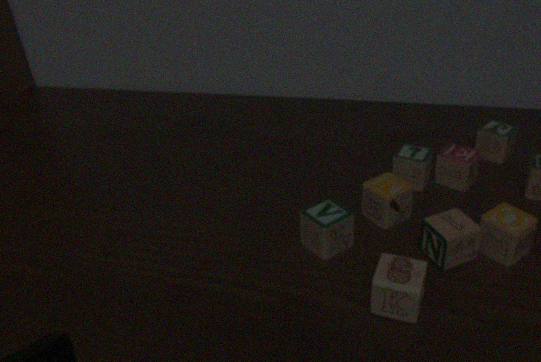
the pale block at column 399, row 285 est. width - 3.0 cm.
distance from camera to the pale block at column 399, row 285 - 30.0 cm.
